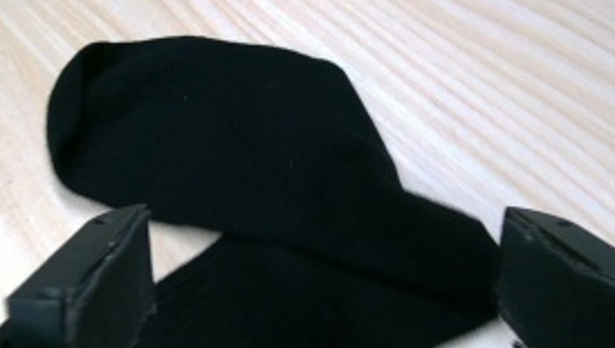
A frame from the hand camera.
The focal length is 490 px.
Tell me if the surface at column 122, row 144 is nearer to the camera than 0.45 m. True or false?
True

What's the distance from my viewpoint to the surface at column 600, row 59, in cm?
~20.0 cm

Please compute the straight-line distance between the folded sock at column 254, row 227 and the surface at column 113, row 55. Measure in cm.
~10.4 cm

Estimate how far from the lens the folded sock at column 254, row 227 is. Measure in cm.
~17.0 cm

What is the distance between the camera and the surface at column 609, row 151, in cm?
~18.1 cm

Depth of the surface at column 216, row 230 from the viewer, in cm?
~17.0 cm

